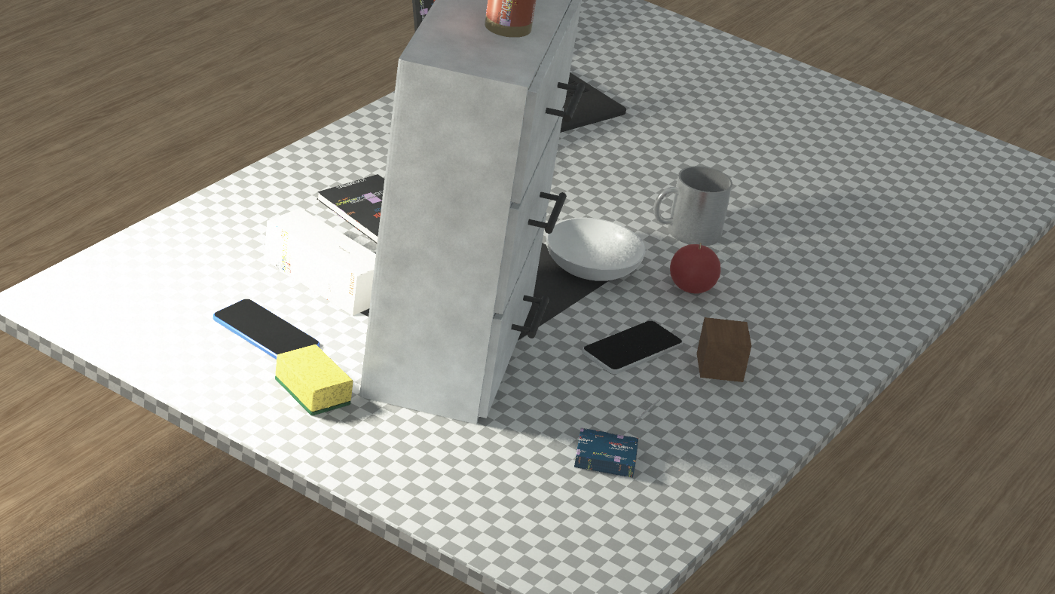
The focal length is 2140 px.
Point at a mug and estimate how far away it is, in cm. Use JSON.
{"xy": [697, 205], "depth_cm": 337.0}
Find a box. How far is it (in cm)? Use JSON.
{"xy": [607, 452], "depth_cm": 286.1}
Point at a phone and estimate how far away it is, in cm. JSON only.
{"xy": [632, 347], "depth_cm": 311.4}
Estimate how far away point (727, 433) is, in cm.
297.4
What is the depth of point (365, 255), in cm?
311.2
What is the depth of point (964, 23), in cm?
597.4
